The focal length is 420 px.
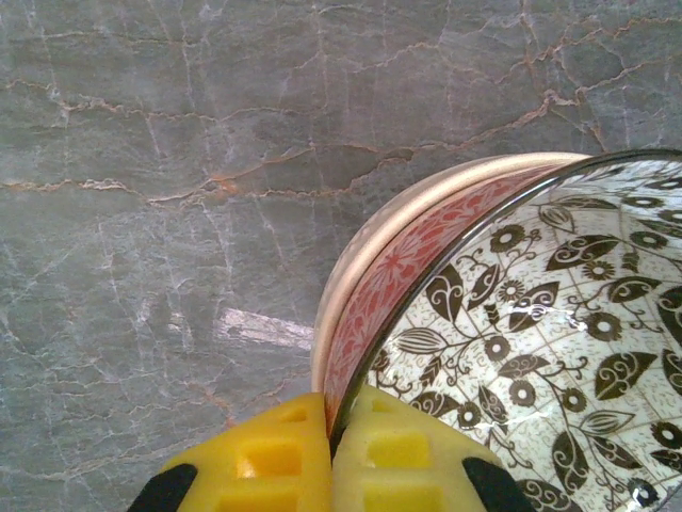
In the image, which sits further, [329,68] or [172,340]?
[172,340]

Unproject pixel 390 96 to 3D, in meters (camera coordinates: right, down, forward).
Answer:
(0.020, -0.057, 0.149)

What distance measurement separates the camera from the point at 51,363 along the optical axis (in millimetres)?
164

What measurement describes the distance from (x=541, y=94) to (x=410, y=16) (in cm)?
5.6

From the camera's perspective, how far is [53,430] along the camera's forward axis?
0.17 meters

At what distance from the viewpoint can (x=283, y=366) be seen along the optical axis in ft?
0.57

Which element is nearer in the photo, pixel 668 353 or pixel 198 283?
pixel 668 353

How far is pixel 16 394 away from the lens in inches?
6.52

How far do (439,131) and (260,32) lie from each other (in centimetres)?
7.1

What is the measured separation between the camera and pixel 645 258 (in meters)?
0.12

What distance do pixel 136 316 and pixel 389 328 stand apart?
0.419 feet

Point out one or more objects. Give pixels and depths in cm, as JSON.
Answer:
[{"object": "bowl", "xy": [555, 320], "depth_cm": 13.7}]

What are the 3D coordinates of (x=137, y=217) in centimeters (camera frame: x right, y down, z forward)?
(-7.2, -1.5, 15.2)

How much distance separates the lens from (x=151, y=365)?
168 mm

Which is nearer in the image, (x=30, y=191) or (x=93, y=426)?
(x=30, y=191)

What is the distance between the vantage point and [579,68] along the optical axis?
0.498 feet

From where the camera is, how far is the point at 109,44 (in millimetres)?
137
